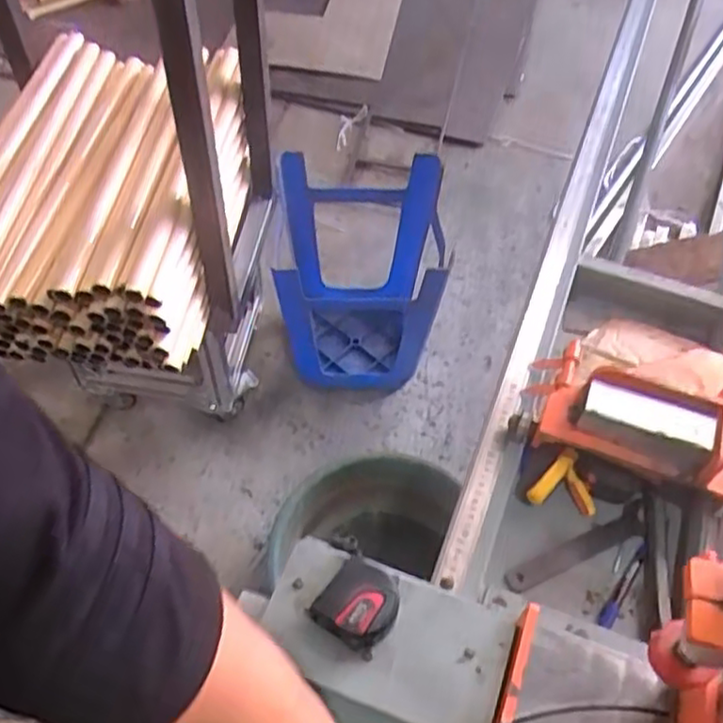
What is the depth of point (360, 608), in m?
0.57
